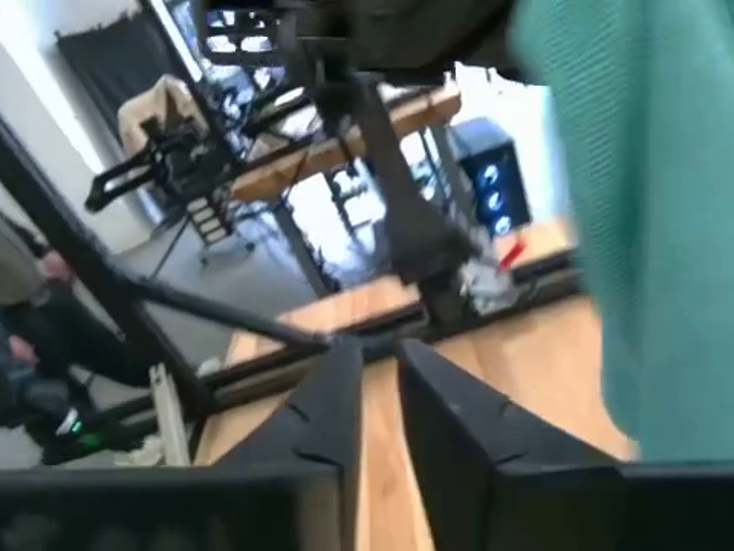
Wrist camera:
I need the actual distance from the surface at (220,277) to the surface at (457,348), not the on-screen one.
About 105.3 inches.
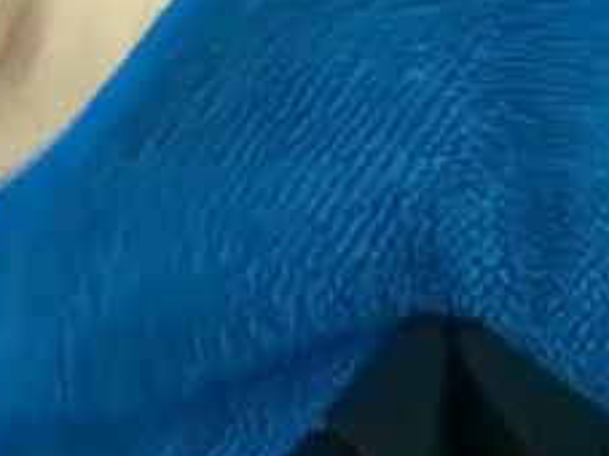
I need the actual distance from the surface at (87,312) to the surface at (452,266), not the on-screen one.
About 1.6 inches.
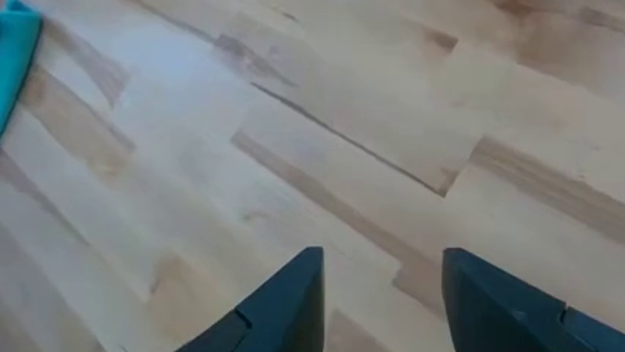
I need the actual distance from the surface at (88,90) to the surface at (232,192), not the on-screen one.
About 7.7 inches.
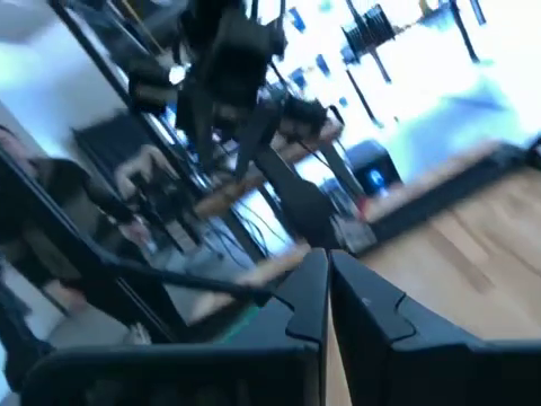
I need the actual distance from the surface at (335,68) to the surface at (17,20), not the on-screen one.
About 130.8 inches.
